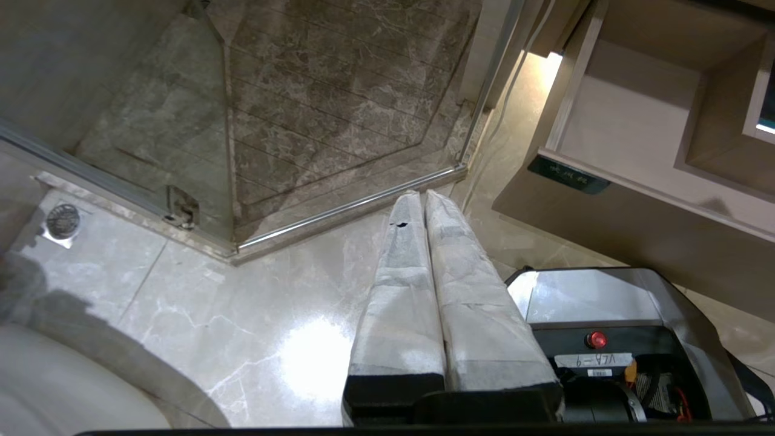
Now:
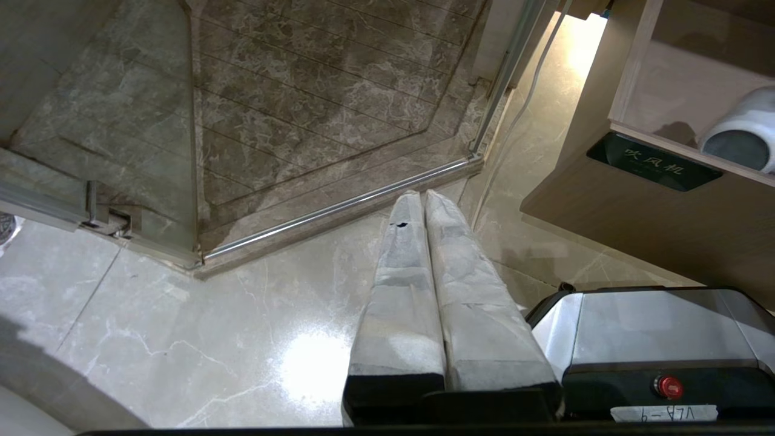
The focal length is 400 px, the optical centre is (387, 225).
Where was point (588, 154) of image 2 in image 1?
[528, 168]
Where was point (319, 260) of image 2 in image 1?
[331, 250]
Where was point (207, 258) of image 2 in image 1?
[241, 247]
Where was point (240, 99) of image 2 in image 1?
[265, 116]
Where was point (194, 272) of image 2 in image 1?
[230, 259]
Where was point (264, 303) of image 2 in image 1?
[286, 285]
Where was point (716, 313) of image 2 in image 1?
[634, 285]
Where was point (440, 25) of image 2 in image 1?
[432, 54]
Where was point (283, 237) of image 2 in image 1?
[302, 230]
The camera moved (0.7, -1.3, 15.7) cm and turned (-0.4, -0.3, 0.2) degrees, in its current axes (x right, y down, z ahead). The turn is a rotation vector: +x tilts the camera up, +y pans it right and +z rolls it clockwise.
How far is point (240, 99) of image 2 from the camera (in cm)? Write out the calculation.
Match in image 1: (265, 116)
Lens distortion: small
Without the rotation = (265, 116) rotated by (0.4, 0.3, -0.2) degrees = (267, 114)
Parallax in x = 267 − 240 = 27 px
Pixels from centre = 267 − 387 = -120 px
Depth = (focal length × move right − pixels from centre × move ahead) ÷ parallax = (400 × 0.7 − (-120) × 15.7) ÷ 27 = (280 − (-1884)) ÷ 27 = 2164 ÷ 27 = 80.1 cm
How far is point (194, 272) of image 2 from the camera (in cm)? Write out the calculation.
Match in image 1: (230, 259)
Lens distortion: small
Without the rotation = (230, 259) rotated by (0.4, 0.3, -0.2) degrees = (233, 257)
Parallax in x = 233 − 194 = 39 px
Pixels from centre = 233 − 387 = -154 px
Depth = (focal length × move right − pixels from centre × move ahead) ÷ parallax = (400 × 0.7 − (-154) × 15.7) ÷ 39 = (280 − (-2417.8)) ÷ 39 = 2697.8 ÷ 39 = 69.2 cm
